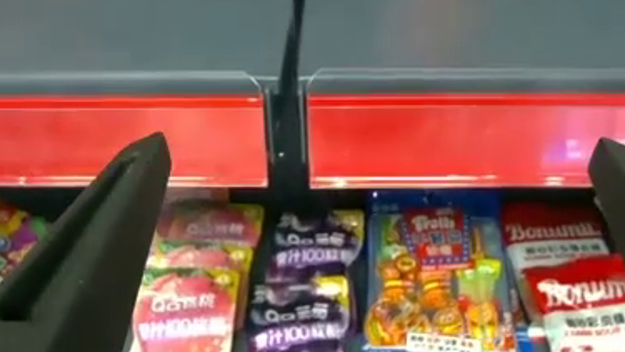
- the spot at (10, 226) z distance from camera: 71 cm.
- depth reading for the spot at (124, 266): 10 cm.
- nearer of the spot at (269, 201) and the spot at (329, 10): The spot at (329, 10).
